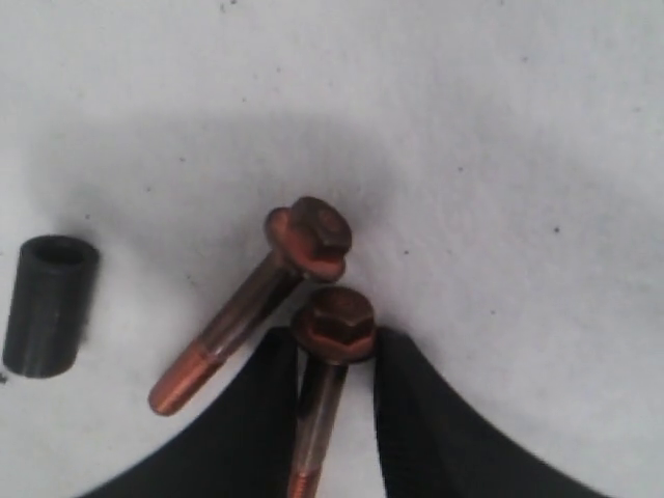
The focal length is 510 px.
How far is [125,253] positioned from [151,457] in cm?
7.1

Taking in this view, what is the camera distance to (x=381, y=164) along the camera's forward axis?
0.359 ft

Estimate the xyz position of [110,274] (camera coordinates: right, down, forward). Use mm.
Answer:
(-57, 12, 131)

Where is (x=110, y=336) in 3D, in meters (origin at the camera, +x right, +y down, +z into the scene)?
(-0.059, 0.029, 0.136)

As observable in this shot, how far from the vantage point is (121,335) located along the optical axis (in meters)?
0.14

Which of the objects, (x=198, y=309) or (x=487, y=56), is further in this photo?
(x=198, y=309)

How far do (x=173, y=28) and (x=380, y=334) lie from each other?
0.08 metres

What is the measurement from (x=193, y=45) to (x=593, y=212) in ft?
0.30

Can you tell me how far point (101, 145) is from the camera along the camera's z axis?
123mm

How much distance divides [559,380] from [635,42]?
7.0 centimetres

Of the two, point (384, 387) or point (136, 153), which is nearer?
point (384, 387)

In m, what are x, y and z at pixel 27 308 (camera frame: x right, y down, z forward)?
(-0.071, 0.019, 0.120)

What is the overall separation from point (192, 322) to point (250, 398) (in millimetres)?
51

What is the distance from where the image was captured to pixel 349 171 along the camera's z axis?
111 millimetres

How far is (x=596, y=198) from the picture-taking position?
10.2 centimetres

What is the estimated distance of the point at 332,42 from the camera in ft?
0.34

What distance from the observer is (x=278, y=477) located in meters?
0.09

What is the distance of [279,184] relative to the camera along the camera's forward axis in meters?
0.12

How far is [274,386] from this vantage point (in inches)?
3.47
